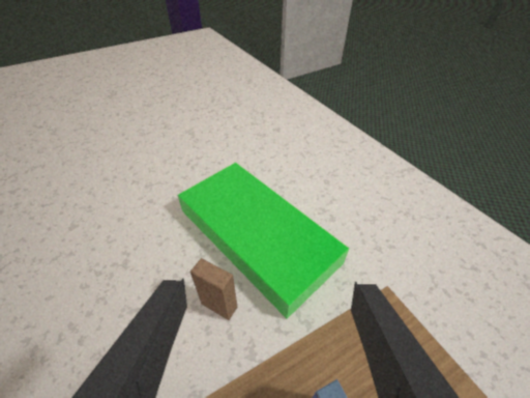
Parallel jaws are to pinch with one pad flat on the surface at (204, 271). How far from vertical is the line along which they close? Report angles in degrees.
1 degree

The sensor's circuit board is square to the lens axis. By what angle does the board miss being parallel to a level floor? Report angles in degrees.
43 degrees

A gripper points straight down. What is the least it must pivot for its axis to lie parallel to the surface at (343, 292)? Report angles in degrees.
90 degrees

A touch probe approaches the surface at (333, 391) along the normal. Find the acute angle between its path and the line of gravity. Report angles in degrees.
0 degrees

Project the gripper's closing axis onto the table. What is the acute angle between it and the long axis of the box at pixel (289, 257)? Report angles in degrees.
46 degrees

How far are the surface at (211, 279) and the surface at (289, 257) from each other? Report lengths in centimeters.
8 cm

